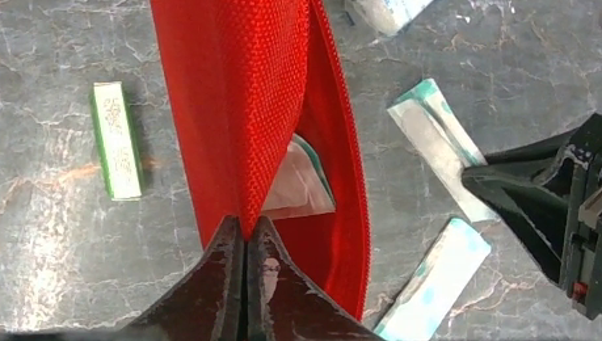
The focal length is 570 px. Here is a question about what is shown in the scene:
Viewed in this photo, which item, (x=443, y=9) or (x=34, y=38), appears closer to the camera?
(x=34, y=38)

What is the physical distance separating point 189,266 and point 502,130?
0.208 m

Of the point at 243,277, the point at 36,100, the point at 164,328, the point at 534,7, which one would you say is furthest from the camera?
the point at 534,7

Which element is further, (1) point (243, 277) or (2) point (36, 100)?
(2) point (36, 100)

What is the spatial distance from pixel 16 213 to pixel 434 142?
9.25 inches

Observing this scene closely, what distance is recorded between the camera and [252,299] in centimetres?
9.2

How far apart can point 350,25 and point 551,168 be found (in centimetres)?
14.6

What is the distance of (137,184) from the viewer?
10.72 inches

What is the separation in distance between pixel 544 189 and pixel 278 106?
17.0 cm

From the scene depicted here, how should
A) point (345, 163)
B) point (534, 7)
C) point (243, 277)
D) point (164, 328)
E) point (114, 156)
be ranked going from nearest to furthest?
point (164, 328), point (243, 277), point (345, 163), point (114, 156), point (534, 7)

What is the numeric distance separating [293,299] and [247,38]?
0.049m

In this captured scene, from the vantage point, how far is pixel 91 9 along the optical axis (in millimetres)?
296

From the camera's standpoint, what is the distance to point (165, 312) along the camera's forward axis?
8.5cm

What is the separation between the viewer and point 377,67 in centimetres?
33.8

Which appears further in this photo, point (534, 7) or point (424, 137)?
point (534, 7)

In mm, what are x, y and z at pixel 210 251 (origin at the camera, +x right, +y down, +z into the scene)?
(-19, 17, 116)

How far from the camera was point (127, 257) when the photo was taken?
30.5 cm

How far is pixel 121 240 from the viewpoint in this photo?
30.4 cm

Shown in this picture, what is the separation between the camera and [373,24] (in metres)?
0.320

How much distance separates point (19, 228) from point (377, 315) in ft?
0.686

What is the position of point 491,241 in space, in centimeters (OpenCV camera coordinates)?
(11.6, 4.4, 36.1)

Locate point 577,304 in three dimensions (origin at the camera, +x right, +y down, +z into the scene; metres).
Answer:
(0.124, 0.061, 0.267)

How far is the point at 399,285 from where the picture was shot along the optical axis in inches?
13.63
